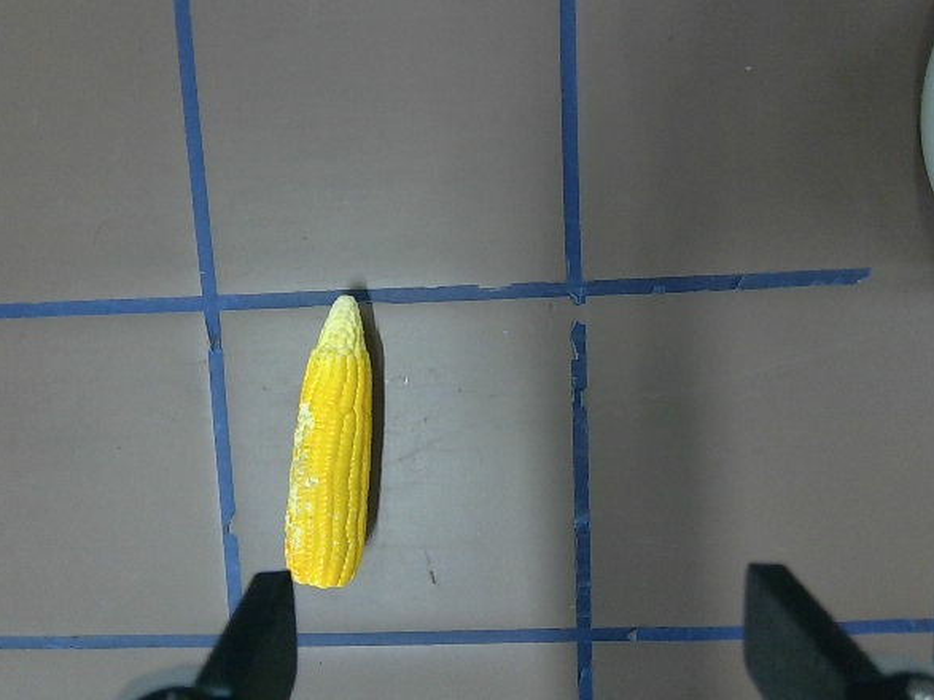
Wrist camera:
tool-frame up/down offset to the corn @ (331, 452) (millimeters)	55 down
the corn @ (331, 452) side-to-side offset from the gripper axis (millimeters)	90 to the left
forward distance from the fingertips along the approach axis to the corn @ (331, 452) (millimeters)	283
